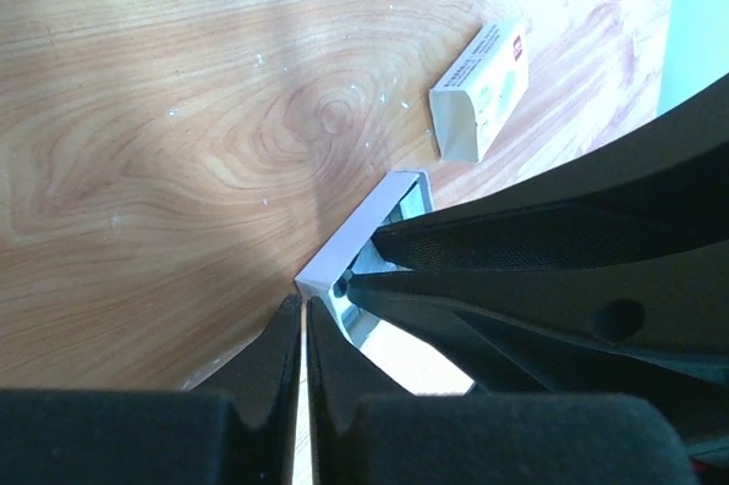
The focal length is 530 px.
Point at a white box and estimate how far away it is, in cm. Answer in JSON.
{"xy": [476, 94], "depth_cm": 18.4}
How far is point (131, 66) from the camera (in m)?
0.103
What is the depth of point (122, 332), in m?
0.113
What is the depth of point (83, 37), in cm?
9.5
